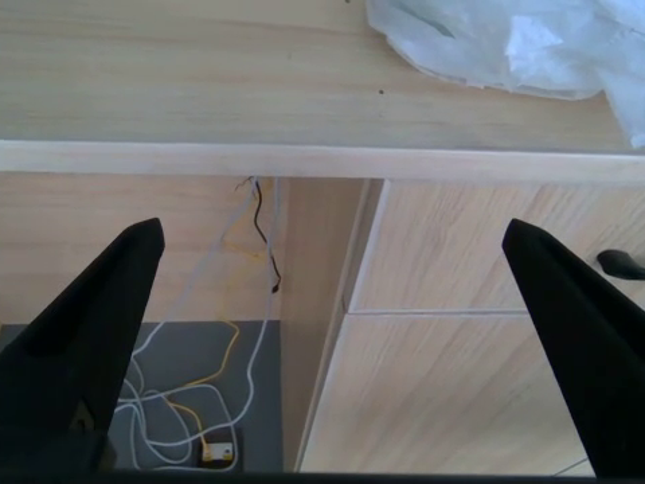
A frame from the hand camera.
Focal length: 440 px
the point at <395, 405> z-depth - 46.7 cm
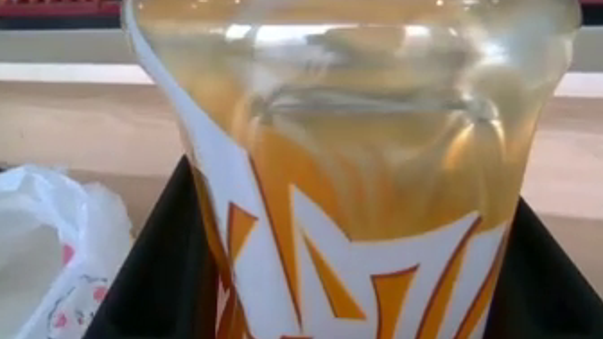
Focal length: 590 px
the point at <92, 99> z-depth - 63.4 cm
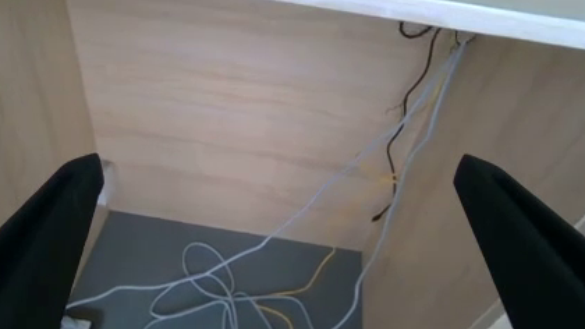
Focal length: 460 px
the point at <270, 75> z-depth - 93.0 cm
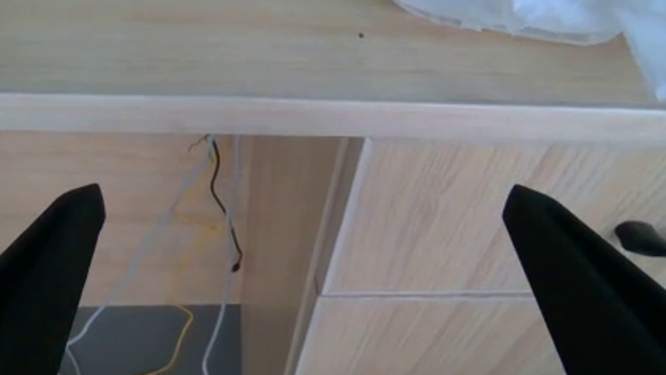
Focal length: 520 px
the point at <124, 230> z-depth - 94.2 cm
